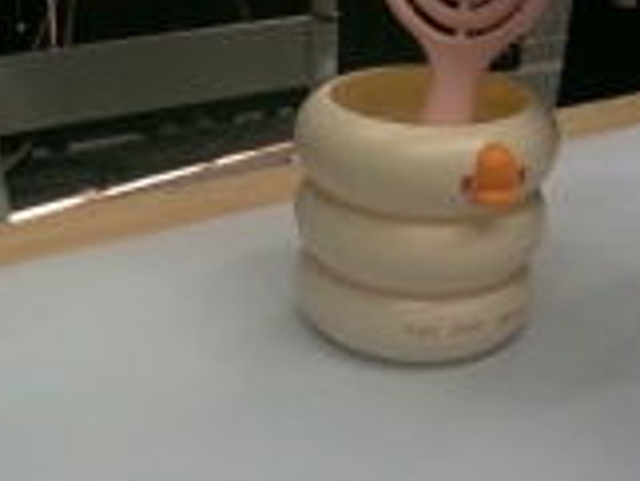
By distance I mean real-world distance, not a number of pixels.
point x=335, y=363 / point x=582, y=69 distance ... 140cm.
point x=172, y=284/point x=339, y=256 farther from lens ... Point x=172, y=284.
distant one of point x=335, y=363, point x=582, y=69 ... Point x=582, y=69.
point x=45, y=323 or point x=431, y=244 in front ... Point x=431, y=244.
point x=45, y=323 / point x=447, y=248 distance ... 18cm.
distance from camera to point x=447, y=248 ... 32cm.
